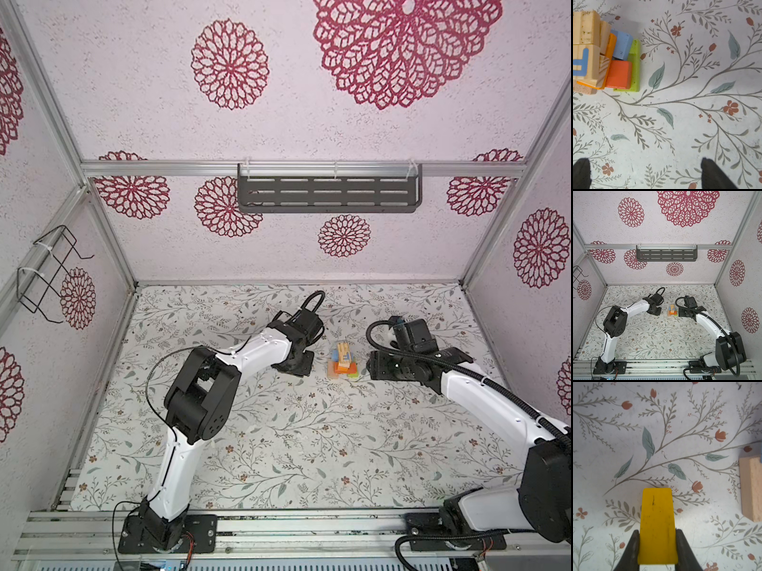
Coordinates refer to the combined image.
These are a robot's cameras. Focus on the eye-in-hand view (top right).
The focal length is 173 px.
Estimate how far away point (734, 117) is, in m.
0.195
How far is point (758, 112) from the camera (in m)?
0.191
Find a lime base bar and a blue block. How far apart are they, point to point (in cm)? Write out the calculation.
Lime base bar: pixel (635, 64), depth ≈ 20.7 cm
Blue block: pixel (622, 44), depth ≈ 19.6 cm
Gap across the image ≈ 2.4 cm
Depth gap = 20.7 - 19.6 = 1.1 cm
Distance = √(gap across the image² + depth gap²) = √(2.4² + 1.1²) = 2.6 cm
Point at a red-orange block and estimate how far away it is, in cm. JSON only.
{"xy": [618, 74], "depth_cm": 19.3}
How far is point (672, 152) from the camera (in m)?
0.203
